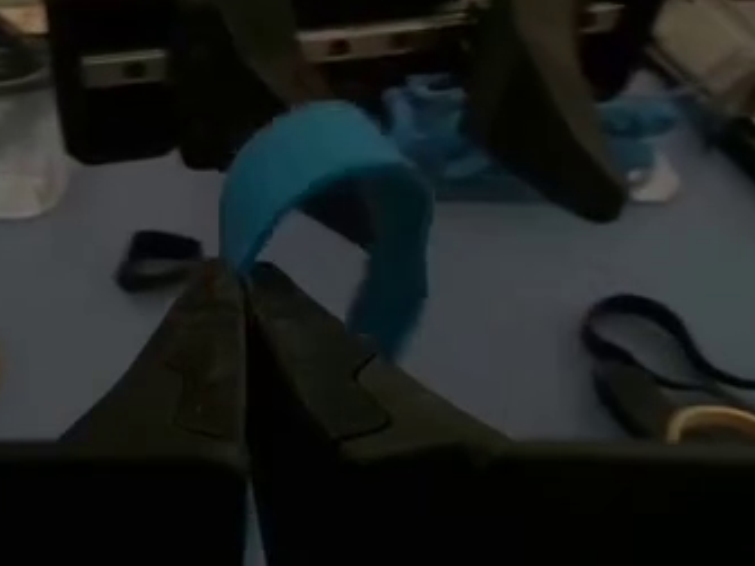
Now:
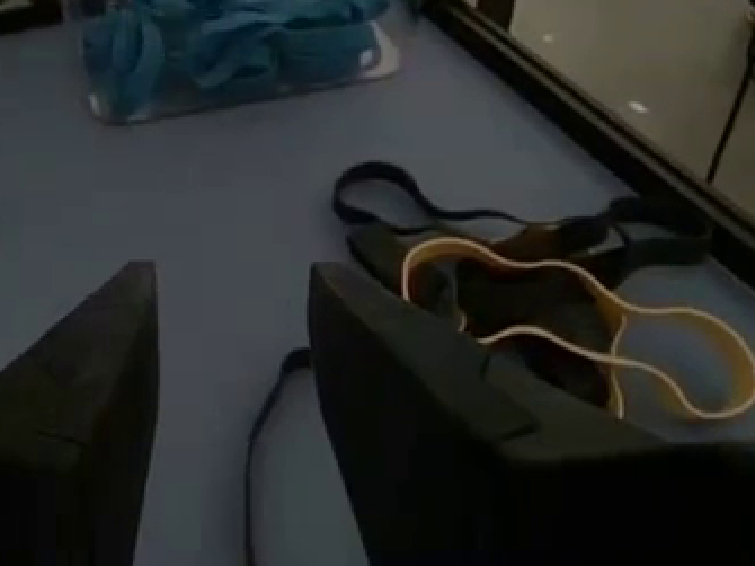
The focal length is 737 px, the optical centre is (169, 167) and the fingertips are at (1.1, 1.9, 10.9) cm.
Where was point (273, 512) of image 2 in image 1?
out of view
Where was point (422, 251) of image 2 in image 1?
[697, 416]
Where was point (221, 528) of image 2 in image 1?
out of view
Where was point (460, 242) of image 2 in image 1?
[749, 417]
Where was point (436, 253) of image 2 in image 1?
[714, 422]
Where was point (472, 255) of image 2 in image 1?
out of view
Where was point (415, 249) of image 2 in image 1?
[688, 411]
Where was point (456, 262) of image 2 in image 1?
[741, 438]
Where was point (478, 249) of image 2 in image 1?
out of view
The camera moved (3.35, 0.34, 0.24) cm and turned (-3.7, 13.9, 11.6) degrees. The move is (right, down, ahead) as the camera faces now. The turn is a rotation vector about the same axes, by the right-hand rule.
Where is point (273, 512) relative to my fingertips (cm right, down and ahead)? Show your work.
In image 1: out of view, so can't triangulate
Estimated depth: about 29.1 cm
Right of the camera = (x - centre x) * depth / focal length = (273 - 169) * 29.1 / 737 = 4.1 cm
Down from the camera = (y - centre y) * depth / focal length = (512 - 167) * 29.1 / 737 = 13.6 cm
From the fingertips = (right, down, depth) - fingertips = (4.1, 13.6, 29.1) - (1.1, 1.9, 10.9) = (3.0, 11.7, 18.2) cm
Is that point where the fingertips would close? no
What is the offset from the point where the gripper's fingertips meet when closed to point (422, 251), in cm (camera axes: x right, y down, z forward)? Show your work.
In image 1: (697, 416)
Lens distortion: too large to triangulate
Estimated depth: about 34.1 cm
Right of the camera = (x - centre x) * depth / focal length = (422 - 169) * 34.1 / 737 = 11.7 cm
Down from the camera = (y - centre y) * depth / focal length = (251 - 167) * 34.1 / 737 = 3.9 cm
From the fingertips = (right, down, depth) - fingertips = (11.7, 3.9, 34.1) - (1.1, 1.9, 10.9) = (10.6, 2.0, 23.2) cm
Is that point where the fingertips would close? no
